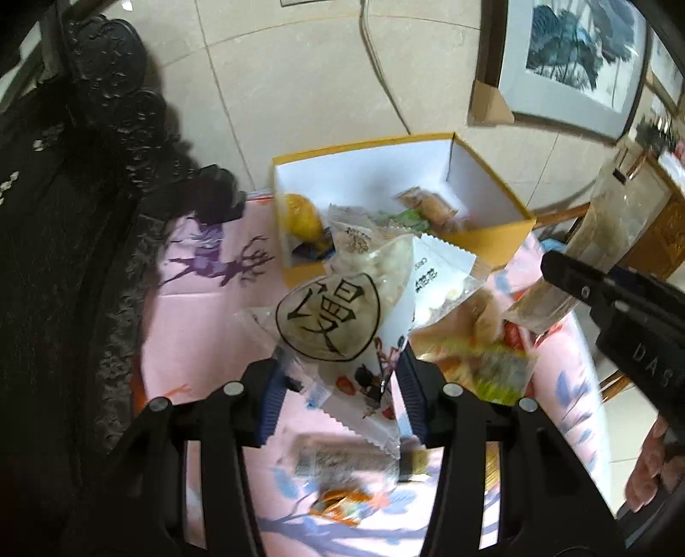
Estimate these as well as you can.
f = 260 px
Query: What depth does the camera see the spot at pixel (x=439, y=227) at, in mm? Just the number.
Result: 396
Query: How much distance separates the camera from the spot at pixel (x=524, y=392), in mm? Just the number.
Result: 242
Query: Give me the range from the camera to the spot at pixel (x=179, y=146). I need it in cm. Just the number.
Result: 33.7
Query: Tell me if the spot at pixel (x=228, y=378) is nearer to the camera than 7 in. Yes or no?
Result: no
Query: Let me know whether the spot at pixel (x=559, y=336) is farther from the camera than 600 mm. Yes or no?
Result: no
